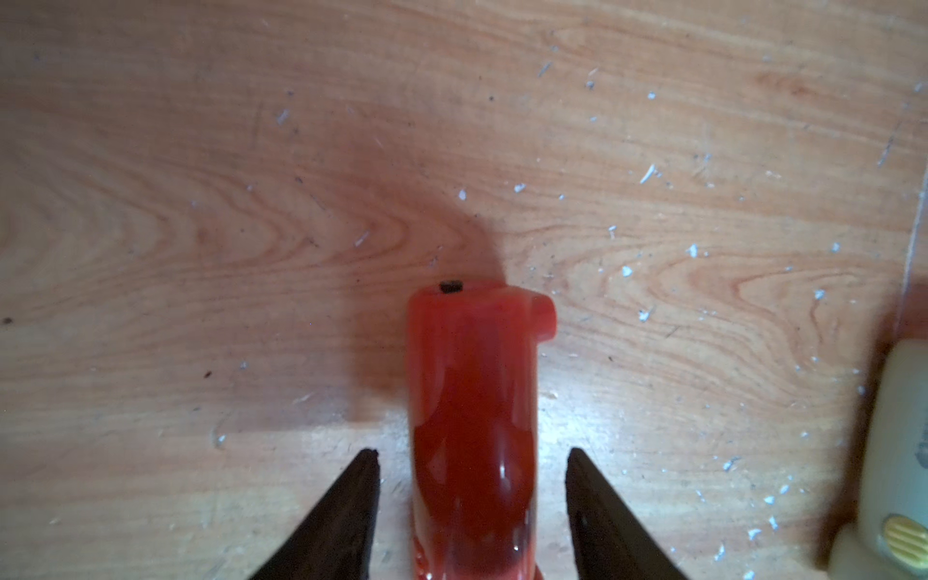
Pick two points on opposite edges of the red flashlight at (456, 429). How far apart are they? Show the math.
Real size ~ 3.2 cm
Edges: (410, 429), (537, 429)
Apparent size = 537 - 410 = 127 px
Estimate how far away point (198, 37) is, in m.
0.082
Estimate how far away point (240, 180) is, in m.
0.089
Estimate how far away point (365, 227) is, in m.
0.097
